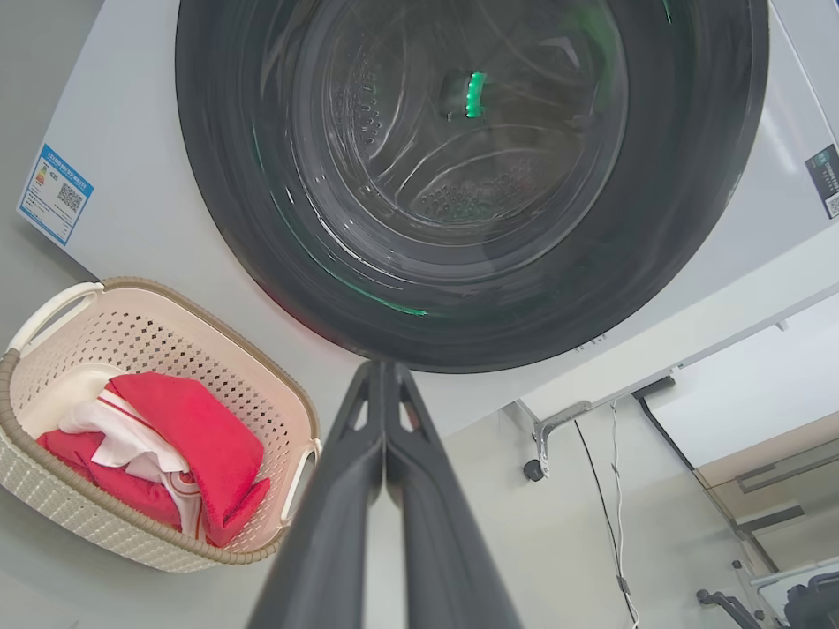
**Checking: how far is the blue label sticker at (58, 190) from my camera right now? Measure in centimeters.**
42.3 centimeters.

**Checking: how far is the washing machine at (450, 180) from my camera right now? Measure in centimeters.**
37.5 centimeters.

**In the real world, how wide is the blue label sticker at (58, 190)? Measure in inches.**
2.4 inches.

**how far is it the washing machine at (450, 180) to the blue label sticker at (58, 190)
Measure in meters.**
0.390 meters.

